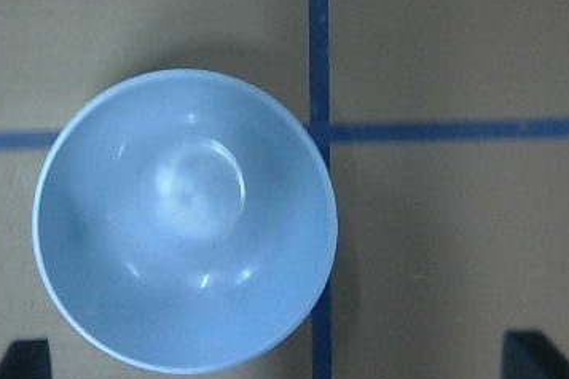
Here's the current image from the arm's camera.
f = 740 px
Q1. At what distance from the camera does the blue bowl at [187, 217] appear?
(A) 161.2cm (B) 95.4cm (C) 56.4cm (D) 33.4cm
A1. (D)

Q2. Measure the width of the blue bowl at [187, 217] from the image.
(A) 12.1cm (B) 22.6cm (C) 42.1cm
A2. (A)

